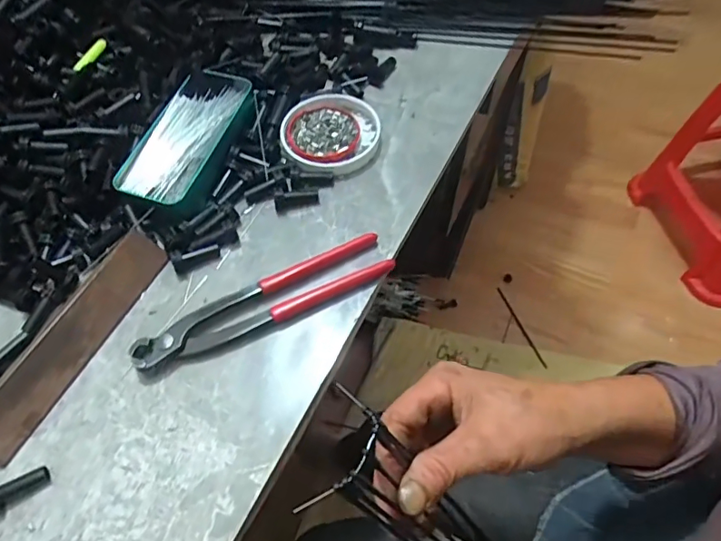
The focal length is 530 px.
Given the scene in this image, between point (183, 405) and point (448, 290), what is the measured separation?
99.9 centimetres

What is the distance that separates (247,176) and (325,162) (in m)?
0.07

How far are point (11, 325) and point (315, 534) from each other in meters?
0.37

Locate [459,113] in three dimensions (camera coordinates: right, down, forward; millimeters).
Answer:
(95, -152, 509)

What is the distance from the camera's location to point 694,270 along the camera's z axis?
4.379 ft

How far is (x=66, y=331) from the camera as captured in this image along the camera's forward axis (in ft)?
1.22

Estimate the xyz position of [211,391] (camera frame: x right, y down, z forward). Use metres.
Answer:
(-0.104, 0.084, 0.366)

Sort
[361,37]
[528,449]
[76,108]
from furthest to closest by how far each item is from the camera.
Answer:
1. [361,37]
2. [76,108]
3. [528,449]

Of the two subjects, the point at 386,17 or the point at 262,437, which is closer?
the point at 262,437

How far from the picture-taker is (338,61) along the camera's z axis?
54.5 centimetres

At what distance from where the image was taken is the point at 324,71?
0.54m

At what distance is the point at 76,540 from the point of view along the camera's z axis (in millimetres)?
319

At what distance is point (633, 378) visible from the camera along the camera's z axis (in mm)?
329

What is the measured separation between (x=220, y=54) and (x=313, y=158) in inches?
6.76

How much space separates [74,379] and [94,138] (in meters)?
0.21

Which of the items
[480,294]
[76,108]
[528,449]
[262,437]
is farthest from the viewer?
[480,294]

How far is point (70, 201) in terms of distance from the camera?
17.15 inches

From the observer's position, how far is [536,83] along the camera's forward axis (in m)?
1.23

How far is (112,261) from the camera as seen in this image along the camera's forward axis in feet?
1.29

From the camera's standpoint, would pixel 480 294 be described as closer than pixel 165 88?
No

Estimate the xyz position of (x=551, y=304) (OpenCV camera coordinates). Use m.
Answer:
(0.478, 0.085, 1.335)

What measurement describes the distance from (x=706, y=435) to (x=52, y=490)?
1.321ft

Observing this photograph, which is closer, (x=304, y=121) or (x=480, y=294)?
(x=304, y=121)
